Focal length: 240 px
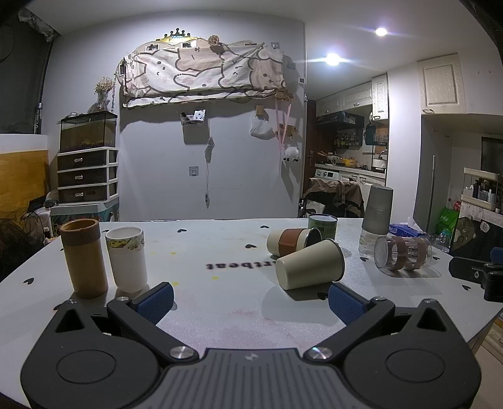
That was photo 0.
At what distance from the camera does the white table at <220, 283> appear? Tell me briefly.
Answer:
15.9 in from the camera.
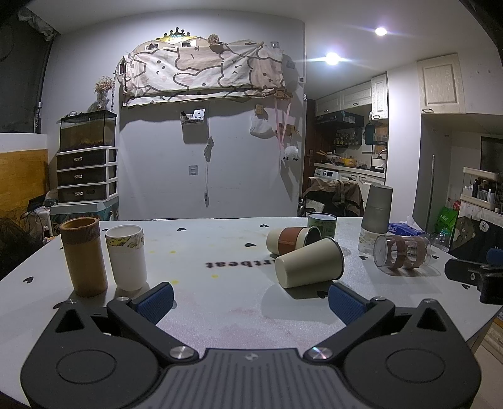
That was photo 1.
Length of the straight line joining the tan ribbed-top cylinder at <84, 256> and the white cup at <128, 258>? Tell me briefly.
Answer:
Around 3.0 in, point to point.
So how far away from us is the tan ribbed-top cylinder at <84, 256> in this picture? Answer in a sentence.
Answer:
Its depth is about 11.6 in.
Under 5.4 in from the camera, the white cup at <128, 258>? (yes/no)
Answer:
no
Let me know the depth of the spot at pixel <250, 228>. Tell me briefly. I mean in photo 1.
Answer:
27.6 in.
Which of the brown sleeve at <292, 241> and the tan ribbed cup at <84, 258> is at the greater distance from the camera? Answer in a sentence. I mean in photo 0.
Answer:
The brown sleeve is the farther one.
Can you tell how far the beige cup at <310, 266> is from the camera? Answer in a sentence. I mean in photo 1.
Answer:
It's 14.7 in away.
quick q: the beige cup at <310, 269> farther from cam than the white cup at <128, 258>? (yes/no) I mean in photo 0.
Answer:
yes
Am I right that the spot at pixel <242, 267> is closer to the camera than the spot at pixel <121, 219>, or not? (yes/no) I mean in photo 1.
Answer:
yes
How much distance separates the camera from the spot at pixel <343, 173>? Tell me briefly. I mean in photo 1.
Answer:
Around 105.8 in.
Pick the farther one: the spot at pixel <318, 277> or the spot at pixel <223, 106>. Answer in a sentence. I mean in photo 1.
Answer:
The spot at pixel <223, 106>, it's more distant.
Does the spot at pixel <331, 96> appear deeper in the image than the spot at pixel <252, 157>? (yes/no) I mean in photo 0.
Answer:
yes
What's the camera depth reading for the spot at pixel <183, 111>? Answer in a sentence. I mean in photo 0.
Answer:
The depth is 45.9 in.
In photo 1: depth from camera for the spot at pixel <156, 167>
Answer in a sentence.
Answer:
Its depth is about 48.9 in.
